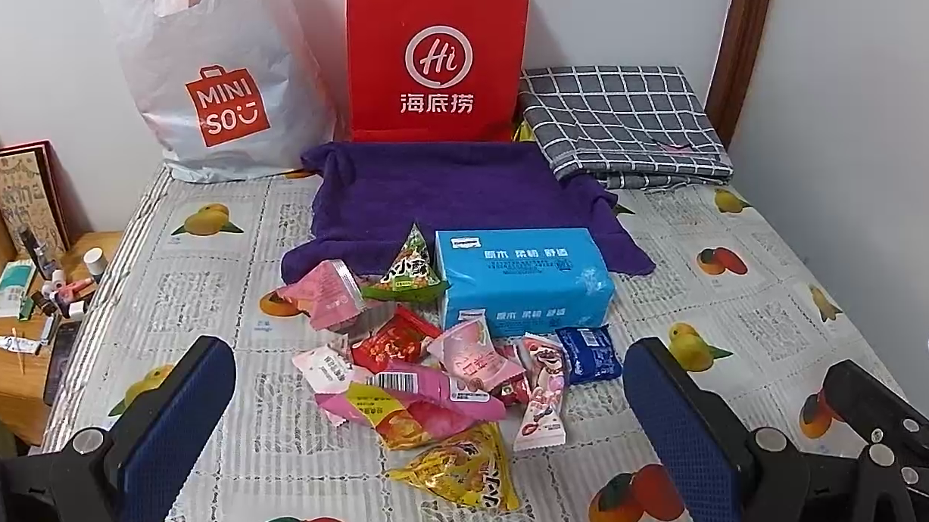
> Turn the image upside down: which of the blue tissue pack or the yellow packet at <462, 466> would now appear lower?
The blue tissue pack.
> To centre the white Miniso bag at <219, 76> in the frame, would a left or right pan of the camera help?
Left.
